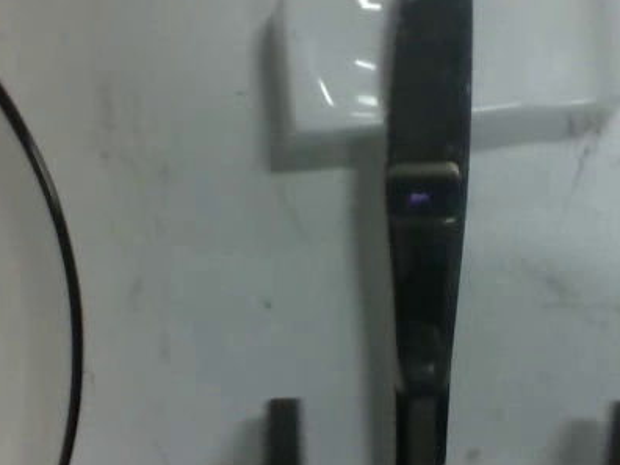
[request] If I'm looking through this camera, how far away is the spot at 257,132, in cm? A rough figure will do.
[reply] Approximately 21 cm.
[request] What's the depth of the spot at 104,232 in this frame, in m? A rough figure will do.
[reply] The spot at 104,232 sits about 0.21 m away.
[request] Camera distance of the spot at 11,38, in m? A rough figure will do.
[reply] Estimated at 0.21 m.
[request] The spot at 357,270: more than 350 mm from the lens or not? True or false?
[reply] false
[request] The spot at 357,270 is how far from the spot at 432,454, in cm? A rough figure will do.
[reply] Straight line: 4 cm.
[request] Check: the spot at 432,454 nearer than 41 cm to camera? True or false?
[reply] true
